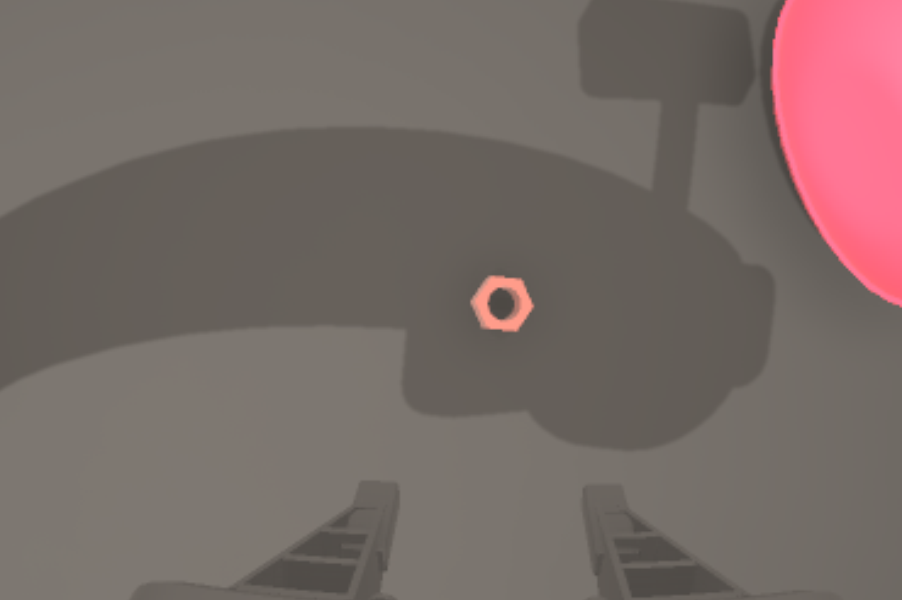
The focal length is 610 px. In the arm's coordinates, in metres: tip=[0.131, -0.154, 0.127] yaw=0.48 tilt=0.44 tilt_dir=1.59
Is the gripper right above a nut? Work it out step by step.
Nut: at (513, 291)
Where the gripper would land: (442, 427)
Gap right in the picture ≈ 0.025 m
Gap up in the picture ≈ 0.052 m
Picture right, in the arm's axes = (cos(yaw), sin(yaw)) = (cos(0.48), sin(0.48)) = (0.887, 0.462)
Picture up, in the arm's axes = (-sin(yaw), cos(yaw)) = (-0.462, 0.887)
Move = gap right × picture right + gap up × picture up = 0.025 × (0.887, 0.462) + 0.052 × (-0.462, 0.887) = (-0.002, 0.058) m
New position = tip + move = (0.131, -0.154) + (-0.002, 0.058) = (0.129, -0.096) m
Length of the move = √((-0.002)² + 0.058²) = 0.058 m
Lined up (within 0.02 m)? 0.058 ≥ 0.02, so no
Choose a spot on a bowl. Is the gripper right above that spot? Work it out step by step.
Bowl: at (883, 135)
Where the gripper would land: (442, 427)
Gap right in the picture ≈ 0.231 m
Gap up in the picture ≈ 0.148 m
Picture right, in the arm's axes = (cos(yaw), sin(yaw)) = (cos(0.48), sin(0.48)) = (0.887, 0.462)
Picture up, in the arm's axes = (-sin(yaw), cos(yaw)) = (-0.462, 0.887)
Move = gap right × picture right + gap up × picture up = 0.231 × (0.887, 0.462) + 0.148 × (-0.462, 0.887) = (0.137, 0.238) m
New position = tip + move = (0.131, -0.154) + (0.137, 0.238) = (0.268, 0.084) m
Length of the move = √(0.137² + 0.238²) = 0.275 m
Lined up (within 0.02 m)? 0.275 ≥ 0.02, so no
